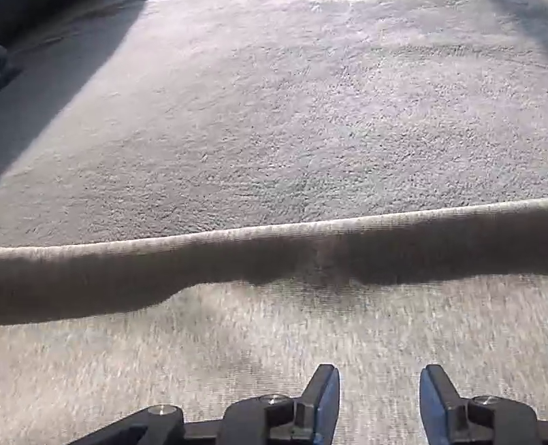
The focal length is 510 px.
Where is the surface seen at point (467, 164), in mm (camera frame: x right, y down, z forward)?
(112, -36, 281)

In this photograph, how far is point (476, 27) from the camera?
432 mm

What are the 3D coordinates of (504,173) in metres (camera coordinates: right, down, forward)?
(0.130, -0.030, 0.268)

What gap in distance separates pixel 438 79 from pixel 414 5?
0.19 metres

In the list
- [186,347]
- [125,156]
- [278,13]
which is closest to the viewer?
[186,347]

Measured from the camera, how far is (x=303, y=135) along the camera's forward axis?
13.35 inches

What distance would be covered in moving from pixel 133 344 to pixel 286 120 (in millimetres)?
198

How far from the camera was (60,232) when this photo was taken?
324 millimetres

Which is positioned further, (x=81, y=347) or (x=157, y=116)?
(x=157, y=116)

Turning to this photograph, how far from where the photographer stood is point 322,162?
1.023ft

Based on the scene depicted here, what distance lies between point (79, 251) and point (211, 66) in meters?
0.27

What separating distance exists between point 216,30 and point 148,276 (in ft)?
1.28

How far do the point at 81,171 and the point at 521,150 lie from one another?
31.6 centimetres

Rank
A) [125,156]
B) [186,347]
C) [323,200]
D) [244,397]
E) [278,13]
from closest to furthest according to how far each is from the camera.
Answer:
[244,397] → [186,347] → [323,200] → [125,156] → [278,13]

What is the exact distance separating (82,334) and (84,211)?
11.8 cm

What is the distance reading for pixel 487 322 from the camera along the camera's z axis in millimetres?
198

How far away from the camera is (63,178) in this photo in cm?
37.7

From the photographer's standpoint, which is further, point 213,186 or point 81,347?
point 213,186

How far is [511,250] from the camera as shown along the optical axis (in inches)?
8.53

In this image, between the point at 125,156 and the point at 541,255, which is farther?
the point at 125,156

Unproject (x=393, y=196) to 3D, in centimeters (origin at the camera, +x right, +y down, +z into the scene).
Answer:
(6.5, -1.4, 27.3)

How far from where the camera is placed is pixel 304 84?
1.310 ft

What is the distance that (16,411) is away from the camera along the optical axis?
0.711 feet
